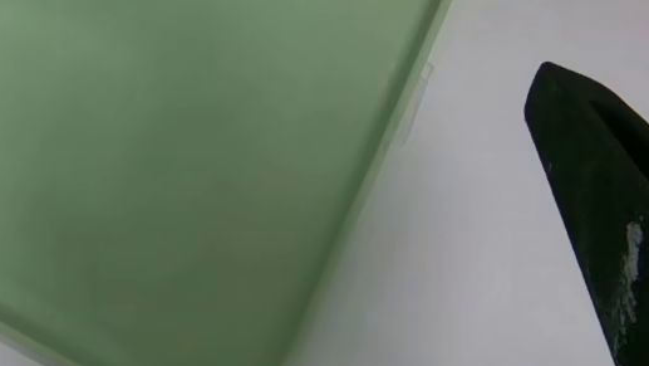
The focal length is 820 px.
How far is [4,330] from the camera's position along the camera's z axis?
243mm

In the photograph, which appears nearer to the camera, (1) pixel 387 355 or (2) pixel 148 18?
(1) pixel 387 355

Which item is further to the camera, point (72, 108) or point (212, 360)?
point (72, 108)

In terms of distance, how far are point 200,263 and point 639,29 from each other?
16.2cm

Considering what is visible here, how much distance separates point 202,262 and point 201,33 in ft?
0.265

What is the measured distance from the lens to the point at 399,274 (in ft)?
0.855

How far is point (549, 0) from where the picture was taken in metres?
0.292

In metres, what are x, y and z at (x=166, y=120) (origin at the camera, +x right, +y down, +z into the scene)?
(-0.053, -0.021, 0.271)

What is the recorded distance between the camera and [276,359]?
249 millimetres

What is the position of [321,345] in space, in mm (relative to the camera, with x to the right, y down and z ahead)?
(-2, 48, 253)

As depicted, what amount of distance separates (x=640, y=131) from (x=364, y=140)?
0.544ft

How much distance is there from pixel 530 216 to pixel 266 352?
0.090m

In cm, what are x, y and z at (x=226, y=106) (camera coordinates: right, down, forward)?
(-3.3, -2.6, 27.3)

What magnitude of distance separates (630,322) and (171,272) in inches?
6.86

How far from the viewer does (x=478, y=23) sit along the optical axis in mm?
288

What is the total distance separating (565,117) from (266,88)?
168 mm

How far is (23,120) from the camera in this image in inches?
10.55

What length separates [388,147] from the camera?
0.273 m

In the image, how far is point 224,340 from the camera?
9.86 inches

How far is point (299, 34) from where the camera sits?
282 mm
